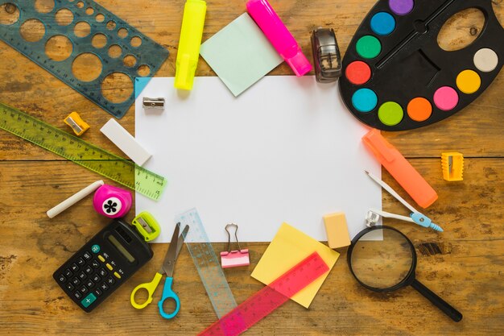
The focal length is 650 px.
**Checking: how far is the yellow sticky note from my camera right now (cm)? A rough figure will do.**
79 cm

**Checking: how far is the blue plastic ruler near column 207, row 263 from my camera right now (cm)? A rough figure will do.**
79 cm

**Checking: how far is the scissors from my camera right now (cm)? A rough figure will do.**
78 cm

**Checking: how far is the orange highlighter marker from my camera right now (cm)? A rough figure will do.**
77 cm

